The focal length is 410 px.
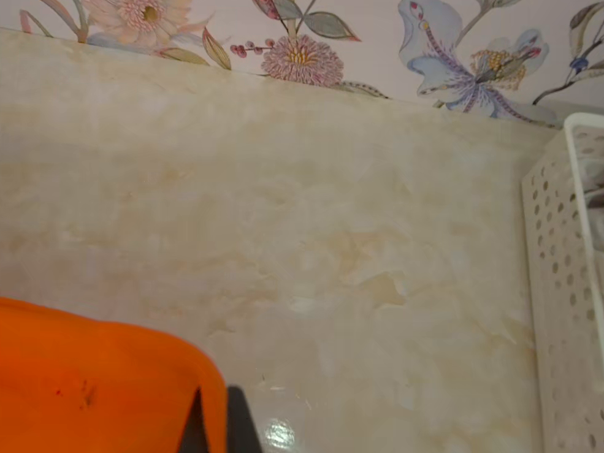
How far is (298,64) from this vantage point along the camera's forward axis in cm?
46.1

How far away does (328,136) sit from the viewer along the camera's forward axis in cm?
48.2

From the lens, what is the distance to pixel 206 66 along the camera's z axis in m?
0.481

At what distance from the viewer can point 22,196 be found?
15.53 inches

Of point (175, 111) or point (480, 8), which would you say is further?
point (175, 111)

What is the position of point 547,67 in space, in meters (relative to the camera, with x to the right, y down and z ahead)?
(0.227, -0.143, 0.431)

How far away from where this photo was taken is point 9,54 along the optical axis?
1.539 ft

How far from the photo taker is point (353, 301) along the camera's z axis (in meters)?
0.403

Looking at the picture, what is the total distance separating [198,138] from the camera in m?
0.457

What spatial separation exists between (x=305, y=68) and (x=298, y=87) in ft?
0.137

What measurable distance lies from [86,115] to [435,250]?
41.0cm

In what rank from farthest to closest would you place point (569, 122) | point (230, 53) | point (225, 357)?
point (230, 53) → point (569, 122) → point (225, 357)

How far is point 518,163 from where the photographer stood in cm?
50.3

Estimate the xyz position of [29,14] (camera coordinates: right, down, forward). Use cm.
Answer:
(-34.3, -25.0, 44.5)

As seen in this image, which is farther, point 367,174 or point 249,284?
point 367,174

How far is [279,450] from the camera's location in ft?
1.123

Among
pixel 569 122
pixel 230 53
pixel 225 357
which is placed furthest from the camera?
pixel 230 53

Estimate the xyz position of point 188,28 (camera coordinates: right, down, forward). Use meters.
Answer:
(-0.130, -0.211, 0.437)

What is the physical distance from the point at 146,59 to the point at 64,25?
11.0cm

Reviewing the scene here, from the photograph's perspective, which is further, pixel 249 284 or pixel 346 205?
pixel 346 205

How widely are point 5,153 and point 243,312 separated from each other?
1.055 ft

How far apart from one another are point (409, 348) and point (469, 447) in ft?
0.245

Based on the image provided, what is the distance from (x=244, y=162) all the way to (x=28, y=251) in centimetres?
24.0
